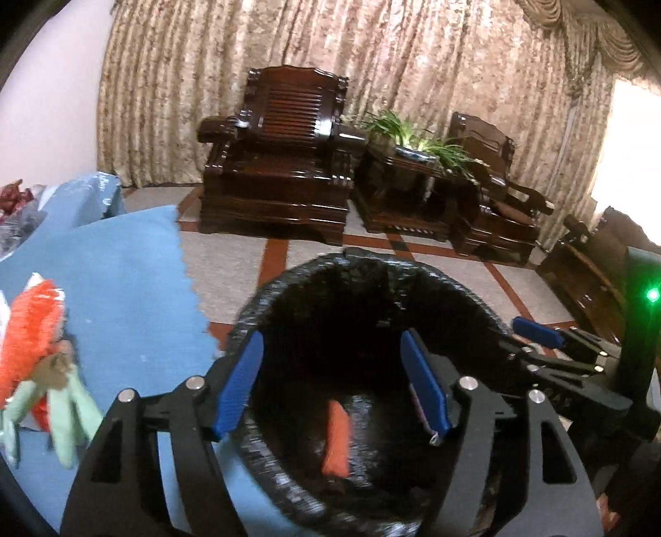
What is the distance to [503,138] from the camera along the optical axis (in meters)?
1.750

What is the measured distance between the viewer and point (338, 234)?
1.349 meters

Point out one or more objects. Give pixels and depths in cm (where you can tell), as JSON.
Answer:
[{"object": "counter", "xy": [124, 281], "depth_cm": 25.6}, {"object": "black bin", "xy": [273, 467], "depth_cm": 12.6}, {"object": "pale green glove", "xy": [68, 417]}, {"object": "orange foam net", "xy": [337, 438]}]

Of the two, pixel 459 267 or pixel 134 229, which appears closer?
pixel 134 229

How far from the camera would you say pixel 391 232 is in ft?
5.402

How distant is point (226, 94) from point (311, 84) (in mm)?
675

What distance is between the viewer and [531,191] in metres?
1.573

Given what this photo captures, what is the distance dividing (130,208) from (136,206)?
0.164 feet

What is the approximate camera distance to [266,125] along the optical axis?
148.5 cm

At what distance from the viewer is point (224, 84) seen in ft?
4.693

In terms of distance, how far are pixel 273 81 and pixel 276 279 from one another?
1747mm

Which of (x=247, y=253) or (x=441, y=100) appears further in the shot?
(x=441, y=100)

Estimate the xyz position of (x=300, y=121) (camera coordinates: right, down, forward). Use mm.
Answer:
(-218, -1019, 1510)

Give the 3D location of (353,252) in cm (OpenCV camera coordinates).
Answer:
(2.7, -2.4, 32.7)

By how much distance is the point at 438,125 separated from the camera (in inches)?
67.65

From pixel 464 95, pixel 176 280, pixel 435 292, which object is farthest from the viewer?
pixel 464 95

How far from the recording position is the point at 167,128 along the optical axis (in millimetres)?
1526

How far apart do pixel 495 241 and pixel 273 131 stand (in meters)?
1.729
